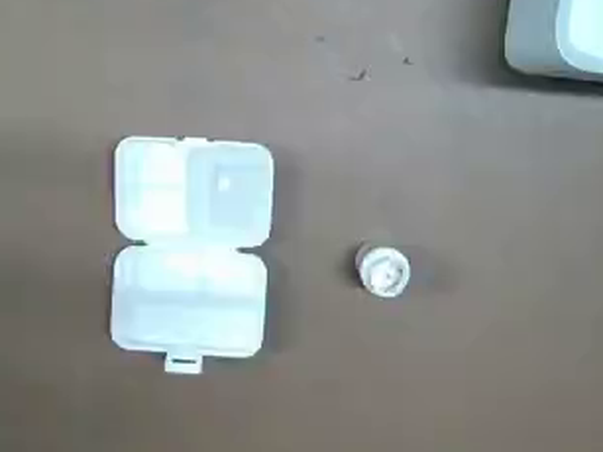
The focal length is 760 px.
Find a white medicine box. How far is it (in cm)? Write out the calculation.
Pixel: (191, 195)
Opposite edges: (189, 372), (195, 141)
Span in pixels = sqrt((195 - 189)^2 + (372 - 141)^2) = 231 px
Physical span ≈ 16.2 cm
Distance from the camera = focal length * physical span / span in pixels = 760 * 16.2 / 231 = 53.3 cm
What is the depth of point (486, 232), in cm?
55.2
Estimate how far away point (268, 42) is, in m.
0.529
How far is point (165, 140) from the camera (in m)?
0.519
